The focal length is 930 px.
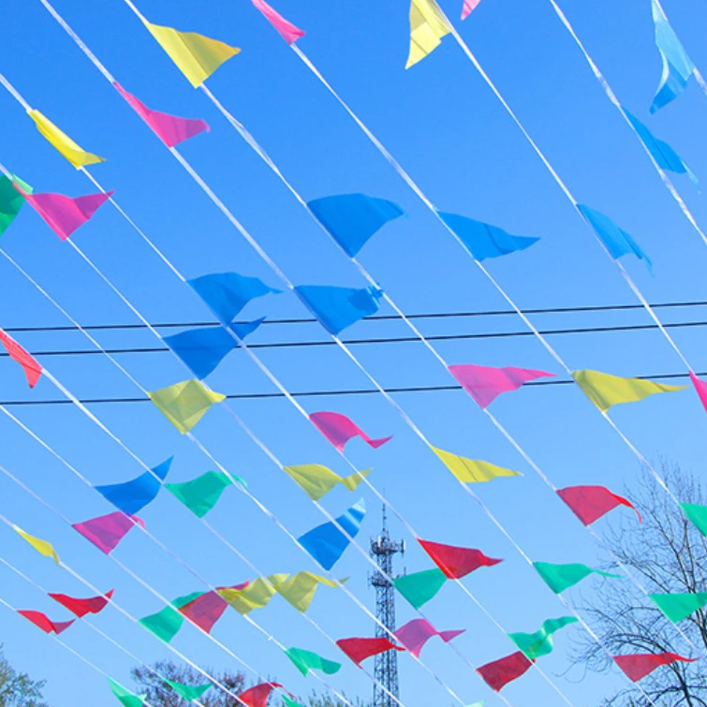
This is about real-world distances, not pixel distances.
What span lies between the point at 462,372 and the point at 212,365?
4.32 feet

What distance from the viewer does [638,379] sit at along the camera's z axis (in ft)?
15.3

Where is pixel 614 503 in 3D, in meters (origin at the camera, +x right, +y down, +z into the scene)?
(1.39, 0.80, 4.92)

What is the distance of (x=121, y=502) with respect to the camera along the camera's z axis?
18.5ft

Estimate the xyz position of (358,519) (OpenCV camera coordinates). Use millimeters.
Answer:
(30, 1048, 5866)

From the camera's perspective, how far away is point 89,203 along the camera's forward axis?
4642 millimetres

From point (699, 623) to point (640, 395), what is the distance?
9.07 metres

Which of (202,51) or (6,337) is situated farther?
(6,337)

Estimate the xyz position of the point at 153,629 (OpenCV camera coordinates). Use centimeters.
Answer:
(-134, 185, 621)

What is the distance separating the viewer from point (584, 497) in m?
4.95

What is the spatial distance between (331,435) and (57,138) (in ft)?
6.77

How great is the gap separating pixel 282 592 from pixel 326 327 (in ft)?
7.46

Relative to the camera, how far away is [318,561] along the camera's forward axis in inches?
219

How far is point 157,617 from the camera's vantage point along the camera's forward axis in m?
6.25

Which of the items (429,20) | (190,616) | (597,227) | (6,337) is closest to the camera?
(429,20)

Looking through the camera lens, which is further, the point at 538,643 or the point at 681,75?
the point at 538,643

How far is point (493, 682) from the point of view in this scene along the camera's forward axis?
5.64 m

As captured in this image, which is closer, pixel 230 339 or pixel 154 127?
pixel 154 127

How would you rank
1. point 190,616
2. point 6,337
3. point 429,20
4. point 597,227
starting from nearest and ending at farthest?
1. point 429,20
2. point 597,227
3. point 6,337
4. point 190,616

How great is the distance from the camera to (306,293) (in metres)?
4.57

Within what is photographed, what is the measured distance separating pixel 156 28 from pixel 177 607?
3.96 metres

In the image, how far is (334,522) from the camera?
17.6ft

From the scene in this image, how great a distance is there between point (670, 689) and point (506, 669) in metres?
8.10
